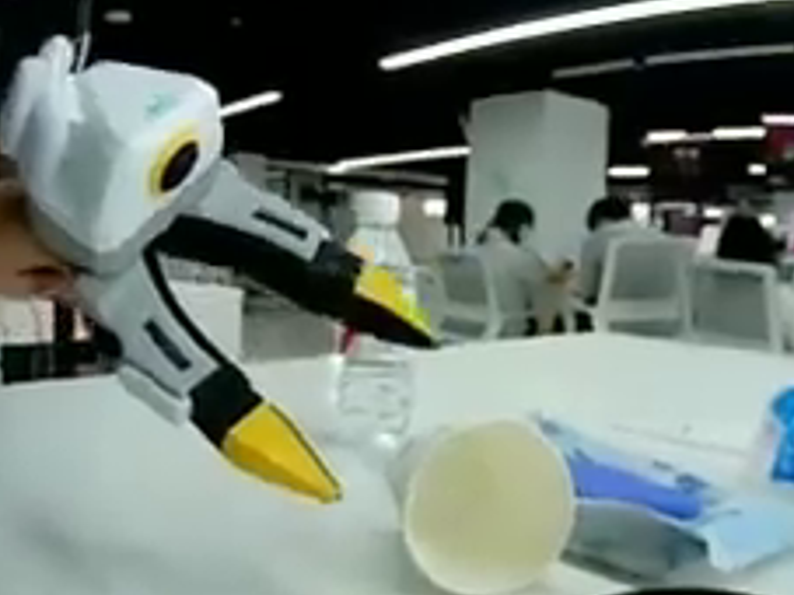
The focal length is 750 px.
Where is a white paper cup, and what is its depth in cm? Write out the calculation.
Pixel: (487, 505)
Edge pixels: (400, 525), (571, 490)
Size in the image = sqrt((571 - 400)**2 + (525 - 490)**2) = 175 px
Actual size ~ 7.3 cm
Distance = focal length * actual size / size in the image = 750 * 7.3 / 175 = 31.3 cm
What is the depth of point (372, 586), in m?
0.30
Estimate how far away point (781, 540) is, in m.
0.34
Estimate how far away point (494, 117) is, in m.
5.35
